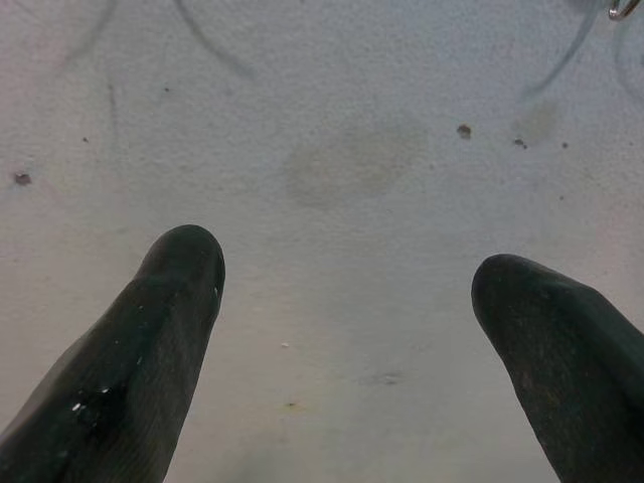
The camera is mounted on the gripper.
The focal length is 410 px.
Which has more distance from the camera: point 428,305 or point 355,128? Point 428,305.
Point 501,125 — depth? 22 cm.
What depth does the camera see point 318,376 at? 30 cm.
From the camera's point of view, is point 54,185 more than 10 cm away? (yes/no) Yes.
